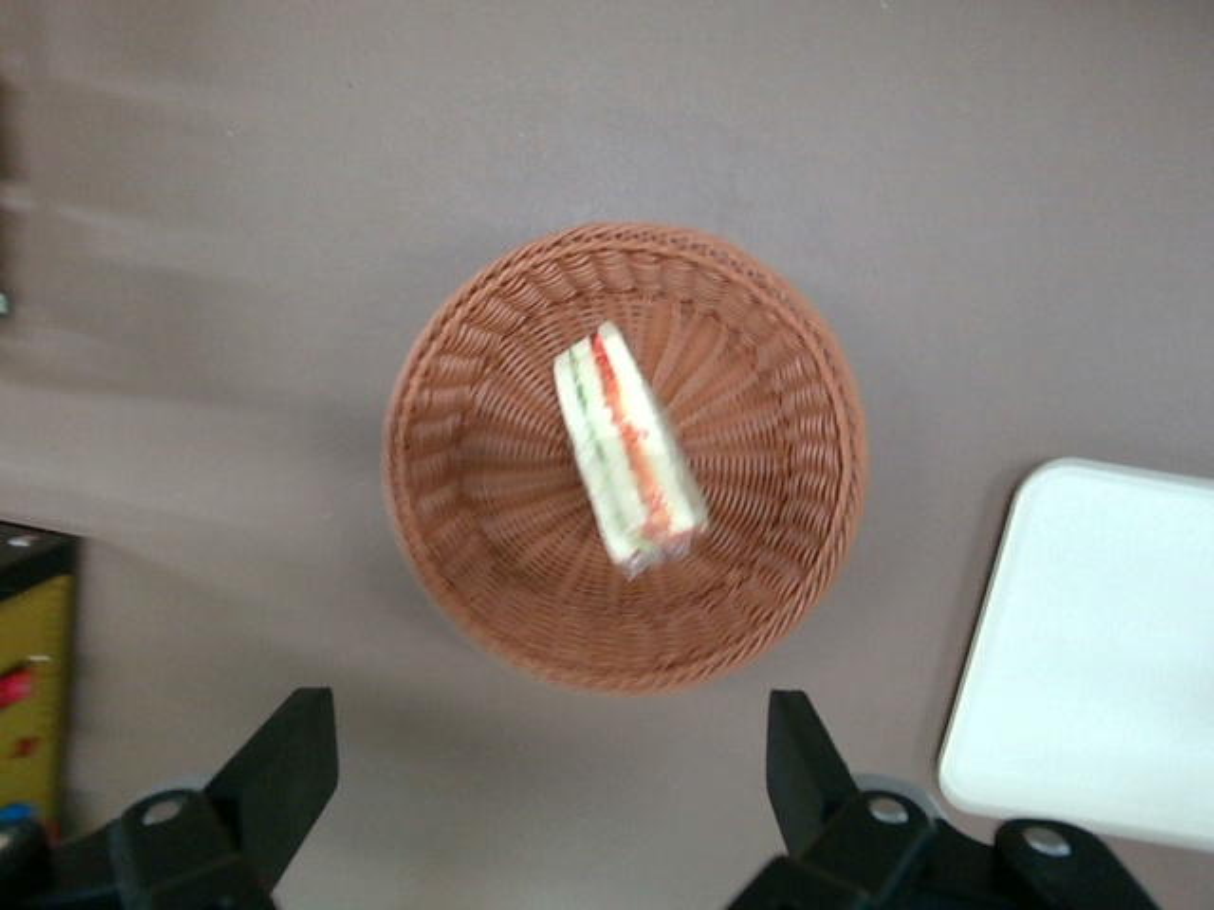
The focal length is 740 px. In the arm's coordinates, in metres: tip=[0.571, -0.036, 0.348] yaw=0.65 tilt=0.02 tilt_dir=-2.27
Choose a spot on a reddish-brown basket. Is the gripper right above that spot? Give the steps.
Reddish-brown basket: at (740, 359)
Spot straight below the gripper: (594, 491)
Gap right in the image ≈ 0.091 m
Gap up in the image ≈ 0.065 m
Image right, in the arm's axes = (cos(yaw), sin(yaw)) = (cos(0.65), sin(0.65)) = (0.796, 0.605)
Image up, in the arm's axes = (-sin(yaw), cos(yaw)) = (-0.605, 0.796)
Move = gap right × image right + gap up × image up = 0.091 × (0.796, 0.605) + 0.065 × (-0.605, 0.796) = (0.033, 0.107) m
New position = tip + move = (0.571, -0.036) + (0.033, 0.107) = (0.604, 0.071) m
Length of the move = √(0.033² + 0.107²) = 0.112 m
Lined up (within 0.02 m)? 0.112 ≥ 0.02, so no
